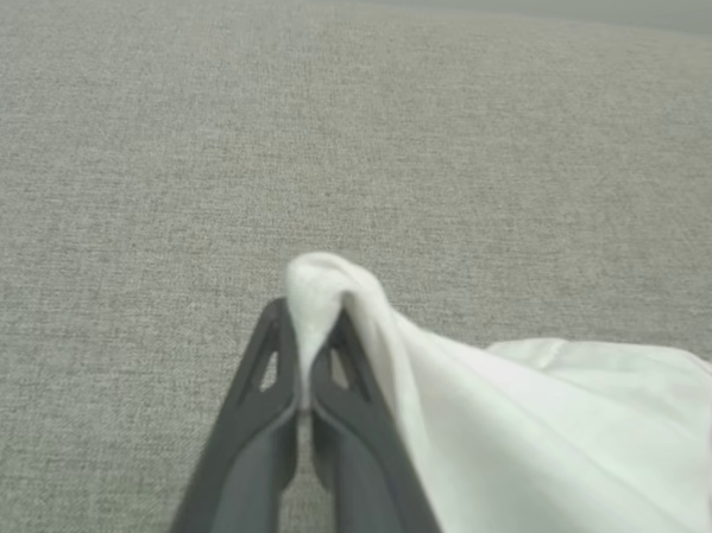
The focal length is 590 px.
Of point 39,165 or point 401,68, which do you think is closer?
point 39,165

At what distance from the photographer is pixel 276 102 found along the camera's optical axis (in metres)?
0.251

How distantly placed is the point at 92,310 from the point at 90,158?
2.92 inches

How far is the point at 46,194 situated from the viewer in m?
0.193

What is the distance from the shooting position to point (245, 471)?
0.228 ft

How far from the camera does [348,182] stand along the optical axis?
21.8cm

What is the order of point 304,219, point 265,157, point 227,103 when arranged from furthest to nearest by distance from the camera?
1. point 227,103
2. point 265,157
3. point 304,219

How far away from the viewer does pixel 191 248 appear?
0.605 feet

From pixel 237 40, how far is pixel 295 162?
0.111m

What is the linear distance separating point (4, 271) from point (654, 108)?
0.289 m

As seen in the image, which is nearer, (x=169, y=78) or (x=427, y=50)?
(x=169, y=78)

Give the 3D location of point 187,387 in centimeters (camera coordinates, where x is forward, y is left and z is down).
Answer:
(15.2, 4.5, 3.3)

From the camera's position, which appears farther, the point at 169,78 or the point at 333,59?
the point at 333,59

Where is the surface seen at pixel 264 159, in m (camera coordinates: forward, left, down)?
(0.220, 0.035, -0.041)

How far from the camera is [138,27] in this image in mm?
293

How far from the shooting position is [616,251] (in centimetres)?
21.2

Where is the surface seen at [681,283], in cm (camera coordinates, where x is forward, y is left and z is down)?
(20.6, -10.8, 0.5)

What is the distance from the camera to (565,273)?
7.92 inches

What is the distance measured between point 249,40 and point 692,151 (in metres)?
0.211

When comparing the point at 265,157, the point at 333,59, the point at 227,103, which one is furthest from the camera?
the point at 333,59

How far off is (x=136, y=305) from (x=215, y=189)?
57mm

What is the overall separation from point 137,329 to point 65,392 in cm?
2.6

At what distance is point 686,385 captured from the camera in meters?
0.173
